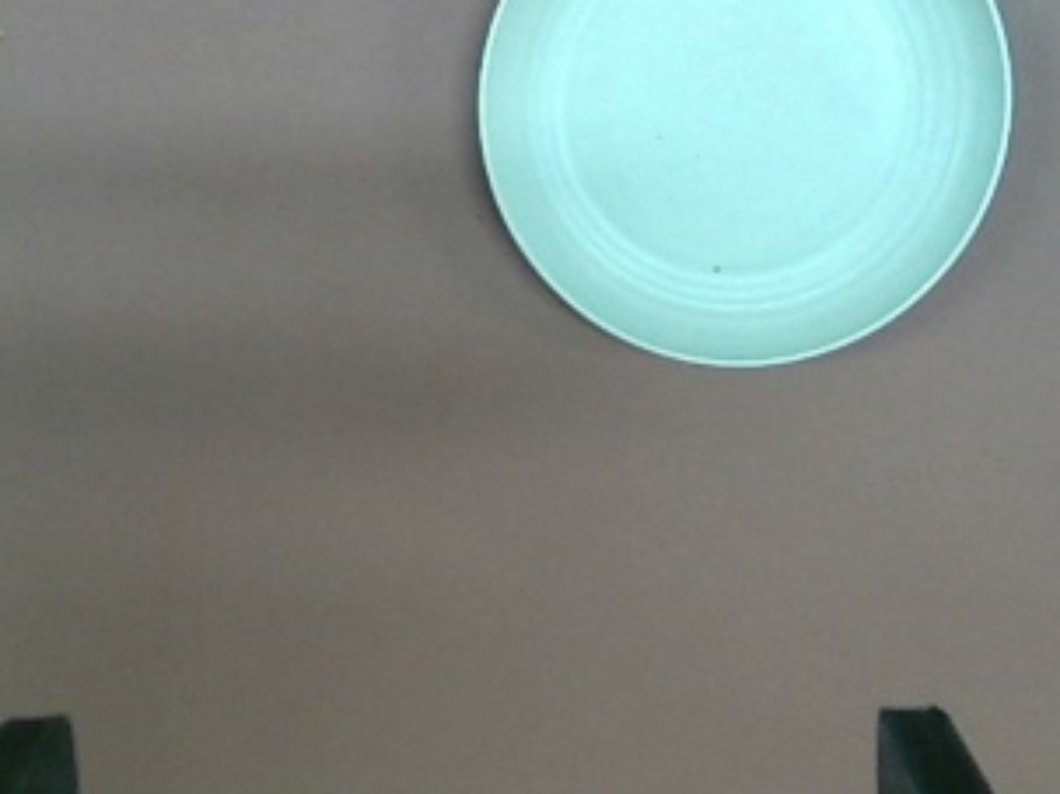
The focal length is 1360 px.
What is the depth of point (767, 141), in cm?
59.4
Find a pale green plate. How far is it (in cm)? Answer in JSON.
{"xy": [743, 61], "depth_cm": 58.8}
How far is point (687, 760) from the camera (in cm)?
65.2
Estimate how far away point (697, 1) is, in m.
0.584
